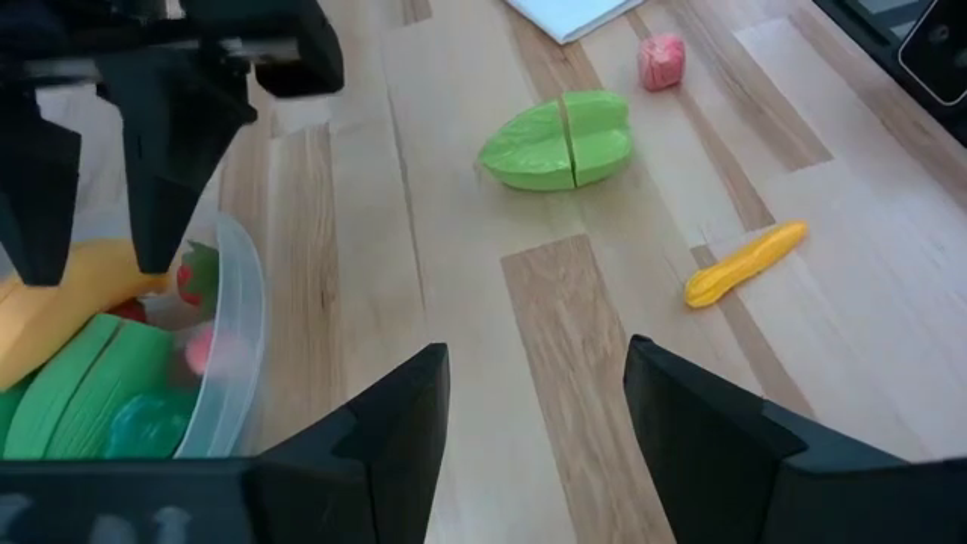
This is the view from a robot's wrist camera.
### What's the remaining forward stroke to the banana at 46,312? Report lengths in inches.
3.5 in

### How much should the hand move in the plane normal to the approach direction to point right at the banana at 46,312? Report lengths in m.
0.196 m left, 0.028 m down

